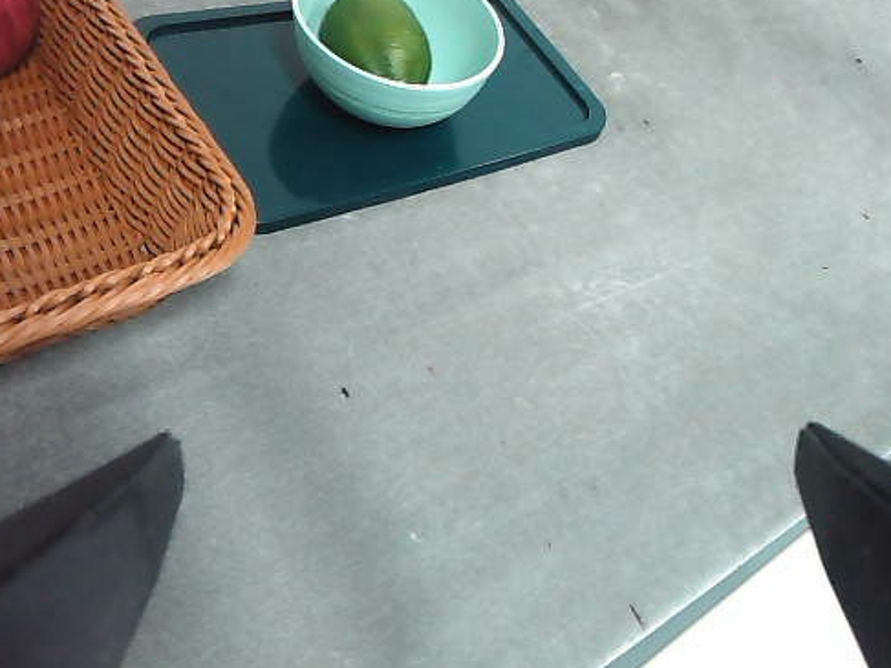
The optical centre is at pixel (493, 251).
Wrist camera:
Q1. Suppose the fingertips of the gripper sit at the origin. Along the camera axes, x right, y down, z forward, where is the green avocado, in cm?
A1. (-6.6, -15.1, 33.5)

